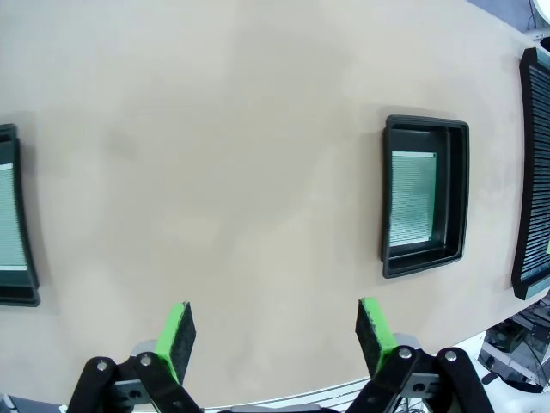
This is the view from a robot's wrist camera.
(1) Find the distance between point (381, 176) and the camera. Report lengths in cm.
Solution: Roughly 35.7 cm.
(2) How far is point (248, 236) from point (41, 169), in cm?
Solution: Close to 23.7 cm.
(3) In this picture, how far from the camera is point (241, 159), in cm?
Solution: 31.1 cm, roughly.
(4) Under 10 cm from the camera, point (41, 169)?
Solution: Nope.
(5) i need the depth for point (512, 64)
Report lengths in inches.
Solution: Close to 15.6 in.
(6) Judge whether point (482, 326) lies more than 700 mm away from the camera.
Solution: Nope.
